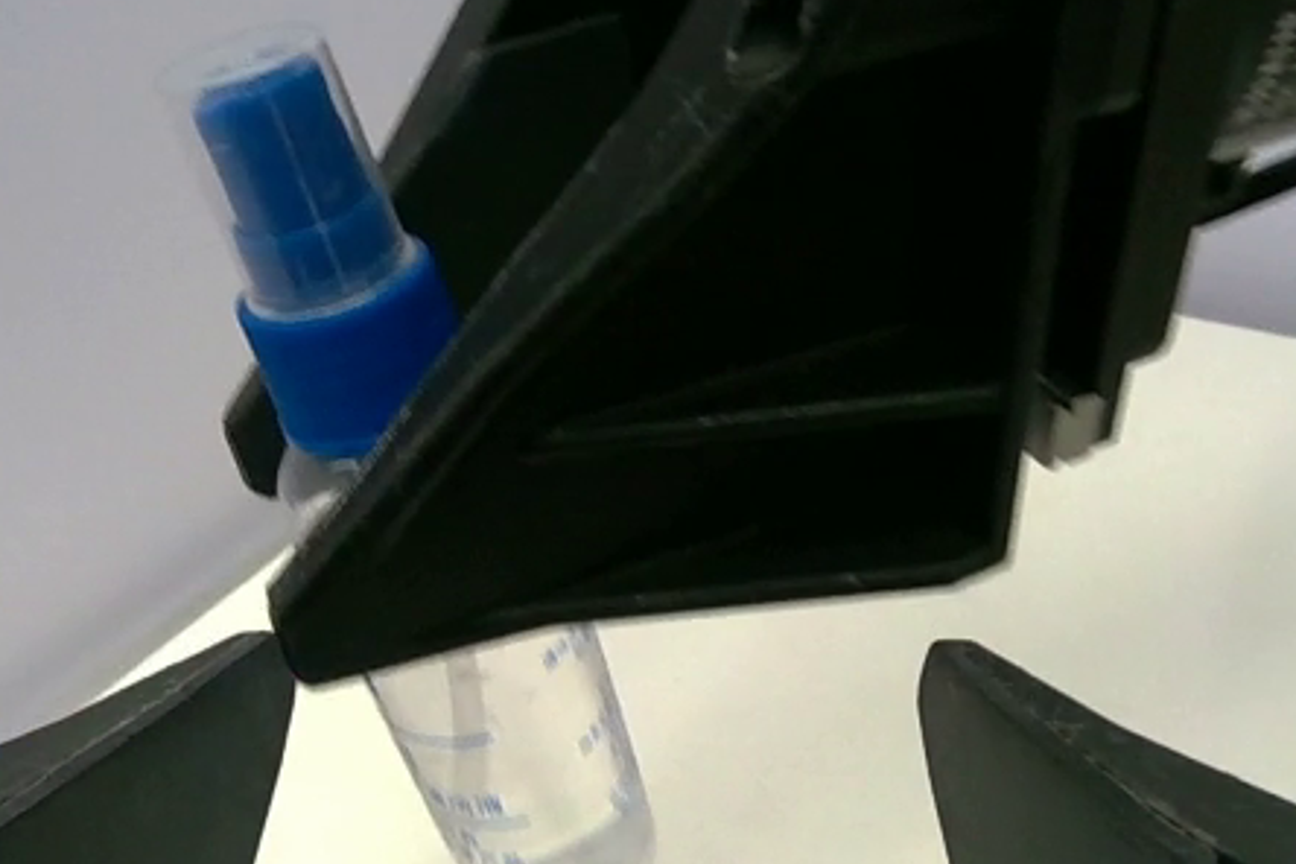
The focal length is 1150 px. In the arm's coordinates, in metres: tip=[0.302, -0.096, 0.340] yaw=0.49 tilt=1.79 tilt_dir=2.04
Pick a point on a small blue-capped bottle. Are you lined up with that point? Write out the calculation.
Small blue-capped bottle: at (512, 734)
Going straight down, the gripper lands at: (607, 694)
Error right in the picture ≈ -0.012 m
Error up in the picture ≈ -0.010 m
Picture right, in the arm's axes = (cos(yaw), sin(yaw)) = (cos(0.49), sin(0.49)) = (0.882, 0.471)
Picture up, in the arm's axes = (-sin(yaw), cos(yaw)) = (-0.471, 0.882)
Move = error right × picture right + error up × picture up = -0.012 × (0.882, 0.471) + (-0.010) × (-0.471, 0.882) = (-0.006, -0.014) m
Target = tip + move = (0.302, -0.096) + (-0.006, -0.014) = (0.296, -0.110) m
Length of the move = √((-0.006)² + (-0.014)²) = 0.015 m
Lined up (within 0.02 m)? 0.015 < 0.02, so yes
